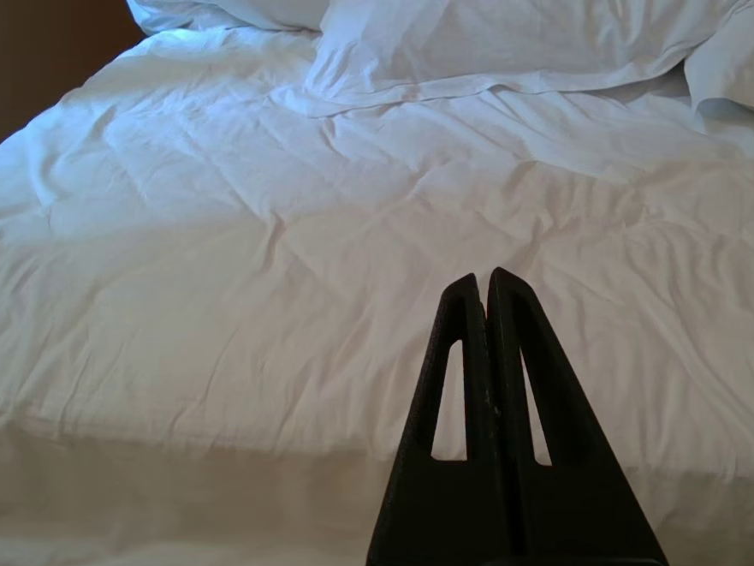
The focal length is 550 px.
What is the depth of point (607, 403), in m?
0.480
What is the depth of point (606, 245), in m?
0.630
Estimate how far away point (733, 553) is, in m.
0.495
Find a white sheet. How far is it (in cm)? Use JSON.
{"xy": [169, 275], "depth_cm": 60.3}
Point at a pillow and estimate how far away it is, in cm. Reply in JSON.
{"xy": [409, 50], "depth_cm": 90.5}
